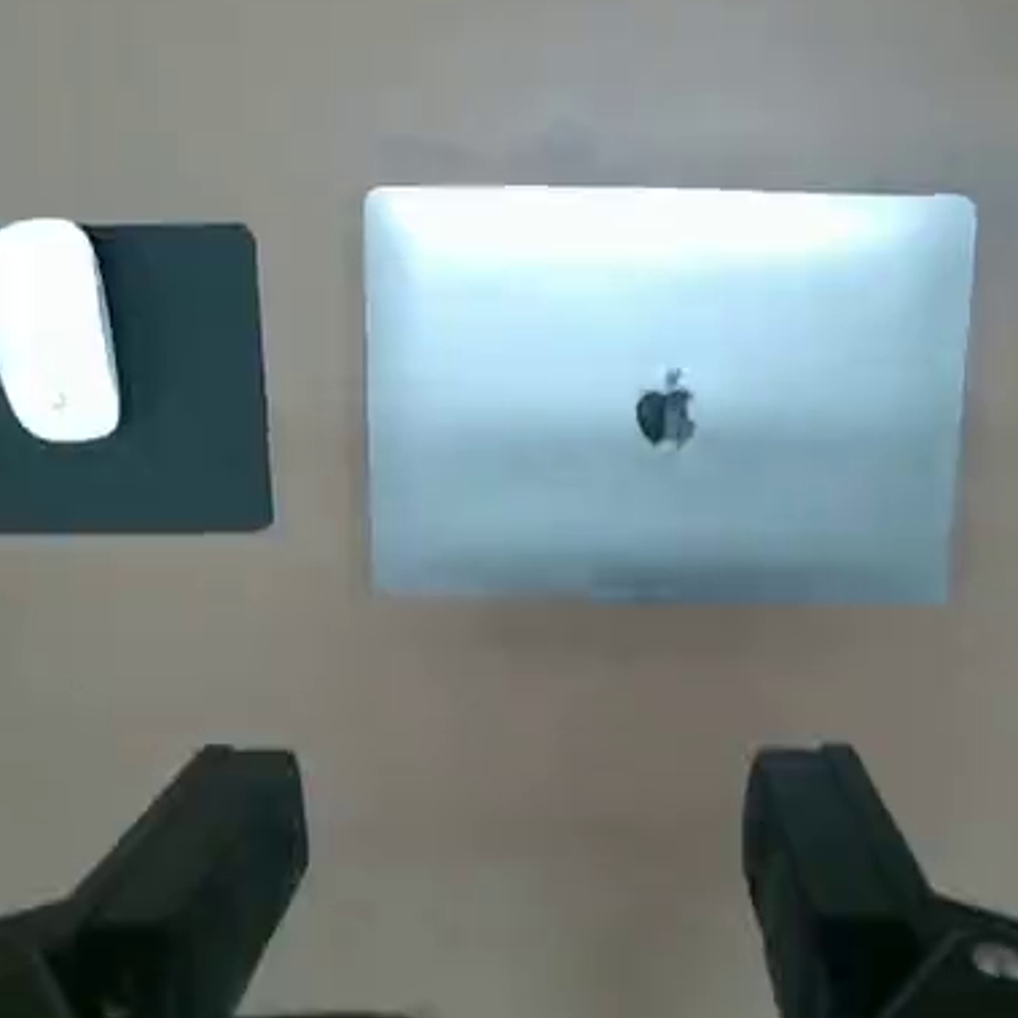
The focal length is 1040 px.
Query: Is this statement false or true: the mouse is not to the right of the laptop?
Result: True.
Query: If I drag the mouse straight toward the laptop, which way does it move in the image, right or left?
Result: Right.
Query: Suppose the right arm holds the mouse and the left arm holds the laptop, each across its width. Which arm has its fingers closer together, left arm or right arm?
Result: Right arm.
